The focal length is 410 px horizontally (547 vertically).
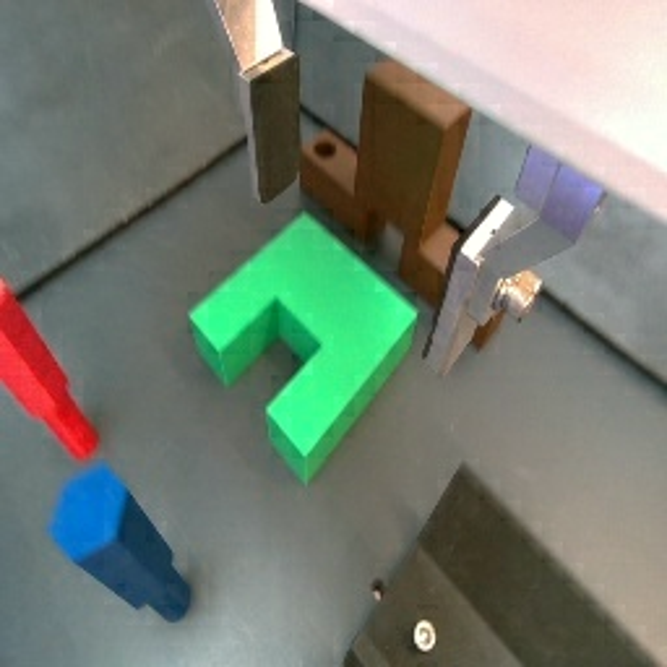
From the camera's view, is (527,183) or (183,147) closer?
(527,183)

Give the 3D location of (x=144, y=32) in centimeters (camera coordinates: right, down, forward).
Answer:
(-14.1, -17.8, 31.5)

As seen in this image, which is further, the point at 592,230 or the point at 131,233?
the point at 131,233

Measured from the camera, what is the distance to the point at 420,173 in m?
0.249

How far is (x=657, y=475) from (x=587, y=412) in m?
0.044

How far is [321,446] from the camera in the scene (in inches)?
8.73

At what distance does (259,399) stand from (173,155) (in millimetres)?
182

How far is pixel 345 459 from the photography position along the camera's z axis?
240 mm

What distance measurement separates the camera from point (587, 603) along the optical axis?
174 millimetres

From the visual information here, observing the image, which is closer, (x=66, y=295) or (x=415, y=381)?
(x=415, y=381)

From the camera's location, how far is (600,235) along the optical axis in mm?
280

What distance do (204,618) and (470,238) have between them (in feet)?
0.597

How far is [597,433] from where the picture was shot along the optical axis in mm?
253

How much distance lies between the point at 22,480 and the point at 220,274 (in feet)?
0.500

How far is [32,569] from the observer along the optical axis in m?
0.207

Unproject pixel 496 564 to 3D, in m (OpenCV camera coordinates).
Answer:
(0.081, 0.081, 0.193)

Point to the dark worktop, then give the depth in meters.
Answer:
(551, 418), 0.257 meters

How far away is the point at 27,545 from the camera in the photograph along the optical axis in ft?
0.695
